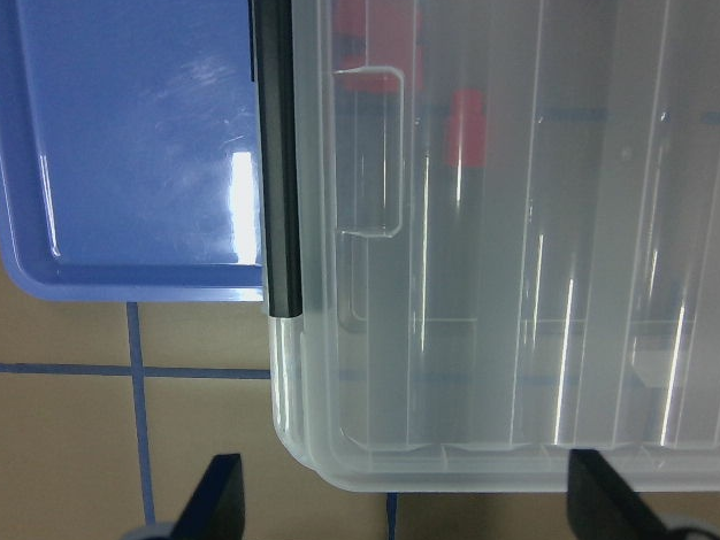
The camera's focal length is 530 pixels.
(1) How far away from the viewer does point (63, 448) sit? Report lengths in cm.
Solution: 51.5
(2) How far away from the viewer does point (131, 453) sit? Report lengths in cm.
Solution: 51.6
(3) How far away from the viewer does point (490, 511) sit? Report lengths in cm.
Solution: 53.2
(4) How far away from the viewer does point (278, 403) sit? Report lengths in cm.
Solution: 31.1
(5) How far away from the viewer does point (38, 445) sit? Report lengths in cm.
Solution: 51.4
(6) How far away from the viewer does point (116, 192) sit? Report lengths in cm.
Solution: 45.0
